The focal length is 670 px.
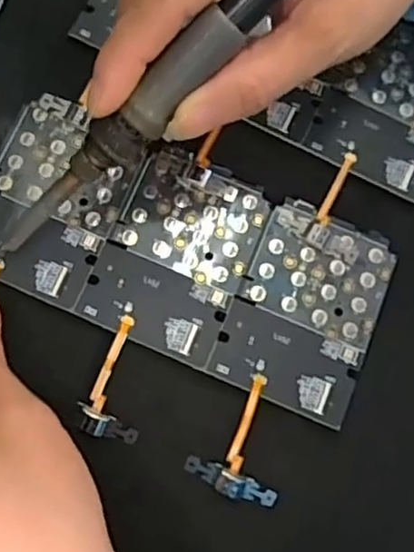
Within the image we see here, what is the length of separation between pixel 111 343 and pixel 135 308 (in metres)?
0.02

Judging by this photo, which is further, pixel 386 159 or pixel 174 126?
pixel 386 159

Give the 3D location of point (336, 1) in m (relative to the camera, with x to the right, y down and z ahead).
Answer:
(0.040, -0.086, 0.211)

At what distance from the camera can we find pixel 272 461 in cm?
26.0

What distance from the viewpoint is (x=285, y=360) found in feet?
0.88

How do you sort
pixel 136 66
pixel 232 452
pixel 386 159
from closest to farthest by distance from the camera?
pixel 136 66 < pixel 232 452 < pixel 386 159

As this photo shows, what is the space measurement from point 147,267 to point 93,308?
2.7cm

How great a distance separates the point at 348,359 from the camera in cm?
27.1

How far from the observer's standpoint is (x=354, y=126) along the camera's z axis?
29.3 cm

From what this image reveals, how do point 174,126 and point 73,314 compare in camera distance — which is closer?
point 174,126

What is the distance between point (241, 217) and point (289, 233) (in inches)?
0.81

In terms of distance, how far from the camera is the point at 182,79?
0.21 m

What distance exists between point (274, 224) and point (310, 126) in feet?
0.16

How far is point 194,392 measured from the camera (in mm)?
260

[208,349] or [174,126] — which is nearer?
[174,126]

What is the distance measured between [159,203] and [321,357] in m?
0.09

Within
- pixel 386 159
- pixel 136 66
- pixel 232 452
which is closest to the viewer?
pixel 136 66

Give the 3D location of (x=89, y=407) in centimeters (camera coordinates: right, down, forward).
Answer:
(-4.4, 4.9, 25.2)

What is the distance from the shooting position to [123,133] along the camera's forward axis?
0.717 feet

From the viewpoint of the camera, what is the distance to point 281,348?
0.27 metres

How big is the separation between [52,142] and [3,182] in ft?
0.09

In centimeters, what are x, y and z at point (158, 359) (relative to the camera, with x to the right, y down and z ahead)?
(-1.9, 3.2, 26.0)

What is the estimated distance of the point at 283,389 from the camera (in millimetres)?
265
